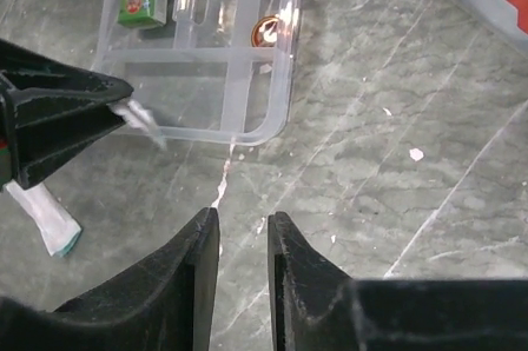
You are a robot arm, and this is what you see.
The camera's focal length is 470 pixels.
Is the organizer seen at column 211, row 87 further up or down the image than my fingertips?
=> In the image, the organizer seen at column 211, row 87 appears further up.
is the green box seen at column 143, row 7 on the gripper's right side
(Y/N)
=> N
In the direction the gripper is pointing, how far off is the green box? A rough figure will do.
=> 21 cm forward.
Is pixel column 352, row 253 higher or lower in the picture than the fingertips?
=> Pixel column 352, row 253 is lower in the picture.
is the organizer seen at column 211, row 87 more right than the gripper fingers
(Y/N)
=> N
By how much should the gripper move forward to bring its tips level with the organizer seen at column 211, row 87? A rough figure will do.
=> 17 cm in the pointing direction.
